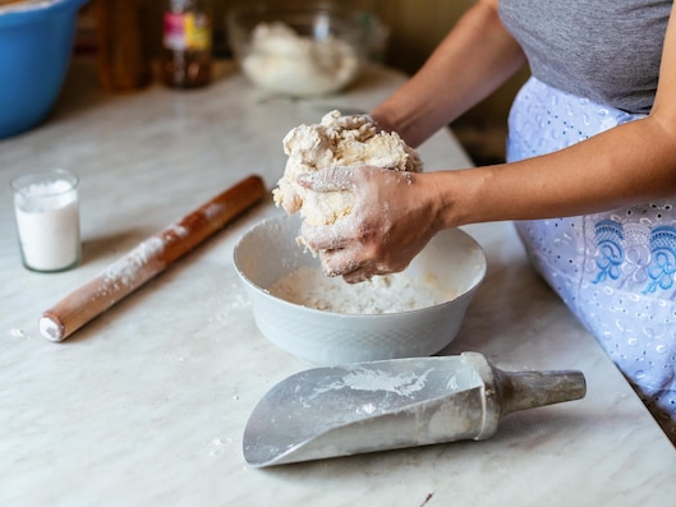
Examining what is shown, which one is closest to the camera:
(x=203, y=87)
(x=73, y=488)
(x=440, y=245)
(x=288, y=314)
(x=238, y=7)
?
(x=73, y=488)

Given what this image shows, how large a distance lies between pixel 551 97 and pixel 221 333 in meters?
0.57

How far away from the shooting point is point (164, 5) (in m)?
2.32

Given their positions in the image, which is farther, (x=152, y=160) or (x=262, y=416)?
(x=152, y=160)

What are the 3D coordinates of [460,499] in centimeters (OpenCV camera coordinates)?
(13, 26, 91)

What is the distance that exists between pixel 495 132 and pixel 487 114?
0.07 meters

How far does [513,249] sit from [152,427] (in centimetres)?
69

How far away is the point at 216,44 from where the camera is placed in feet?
7.72

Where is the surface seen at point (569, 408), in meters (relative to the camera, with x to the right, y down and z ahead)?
(0.28, 0.19, 1.05)

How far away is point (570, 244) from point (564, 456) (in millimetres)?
335

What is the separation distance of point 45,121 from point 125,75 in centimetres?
24

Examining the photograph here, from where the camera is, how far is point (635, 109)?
108cm

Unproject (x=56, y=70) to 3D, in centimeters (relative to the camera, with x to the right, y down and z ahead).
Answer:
(-57, -37, 176)

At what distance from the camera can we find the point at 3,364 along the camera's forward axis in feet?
3.59

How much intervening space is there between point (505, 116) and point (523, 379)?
6.10ft

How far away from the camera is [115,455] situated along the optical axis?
948mm

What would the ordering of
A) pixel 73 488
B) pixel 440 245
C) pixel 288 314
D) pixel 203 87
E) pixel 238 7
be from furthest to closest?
pixel 238 7, pixel 203 87, pixel 440 245, pixel 288 314, pixel 73 488

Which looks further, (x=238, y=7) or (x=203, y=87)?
(x=238, y=7)

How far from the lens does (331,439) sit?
899mm

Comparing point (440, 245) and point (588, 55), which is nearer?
point (588, 55)

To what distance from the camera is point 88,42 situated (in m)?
2.19

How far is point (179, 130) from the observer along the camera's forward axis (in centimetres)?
182

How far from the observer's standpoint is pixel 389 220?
957mm
